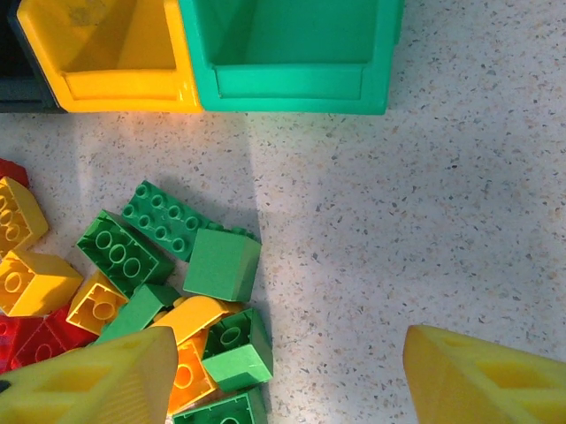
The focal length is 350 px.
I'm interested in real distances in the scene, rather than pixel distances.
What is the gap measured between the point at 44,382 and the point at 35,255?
220 mm

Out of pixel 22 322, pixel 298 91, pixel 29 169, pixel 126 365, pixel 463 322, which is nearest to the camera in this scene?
pixel 126 365

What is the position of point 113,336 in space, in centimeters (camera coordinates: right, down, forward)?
(-10.2, 7.3, 20.6)

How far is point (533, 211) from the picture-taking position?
19.6cm

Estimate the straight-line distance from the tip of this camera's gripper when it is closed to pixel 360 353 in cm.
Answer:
12.4

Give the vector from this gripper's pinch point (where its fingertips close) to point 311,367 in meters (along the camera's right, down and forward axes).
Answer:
(0.015, 0.056, 0.111)

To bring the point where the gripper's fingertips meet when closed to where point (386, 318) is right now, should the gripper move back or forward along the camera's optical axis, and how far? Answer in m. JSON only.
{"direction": "forward", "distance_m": 0.108}

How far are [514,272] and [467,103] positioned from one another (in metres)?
0.108

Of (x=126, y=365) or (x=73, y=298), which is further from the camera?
(x=73, y=298)

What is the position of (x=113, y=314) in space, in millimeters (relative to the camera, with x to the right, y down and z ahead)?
(-114, 66, 230)

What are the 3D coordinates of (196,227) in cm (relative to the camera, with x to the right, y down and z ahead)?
(-5.6, 0.8, 22.0)

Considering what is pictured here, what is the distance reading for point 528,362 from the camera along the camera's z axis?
0.069m

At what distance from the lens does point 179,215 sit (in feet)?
0.745

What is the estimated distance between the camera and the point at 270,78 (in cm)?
21.1

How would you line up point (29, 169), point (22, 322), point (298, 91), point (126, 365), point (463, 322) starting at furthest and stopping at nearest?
point (29, 169) → point (22, 322) → point (298, 91) → point (463, 322) → point (126, 365)

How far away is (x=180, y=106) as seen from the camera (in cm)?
23.7

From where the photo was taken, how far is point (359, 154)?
0.755 feet

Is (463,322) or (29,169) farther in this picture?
(29,169)

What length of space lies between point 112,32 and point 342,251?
0.873ft

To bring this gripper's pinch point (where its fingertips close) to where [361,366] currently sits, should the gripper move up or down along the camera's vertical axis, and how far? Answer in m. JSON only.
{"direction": "down", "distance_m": 0.052}

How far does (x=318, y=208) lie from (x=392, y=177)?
2.00 inches

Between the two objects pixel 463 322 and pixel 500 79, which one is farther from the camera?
pixel 500 79

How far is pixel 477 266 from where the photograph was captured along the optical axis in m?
0.196

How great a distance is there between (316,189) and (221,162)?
0.246 feet

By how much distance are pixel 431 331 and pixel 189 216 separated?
0.575 ft

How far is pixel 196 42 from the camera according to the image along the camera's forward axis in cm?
20.7

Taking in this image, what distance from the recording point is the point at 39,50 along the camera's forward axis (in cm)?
24.0
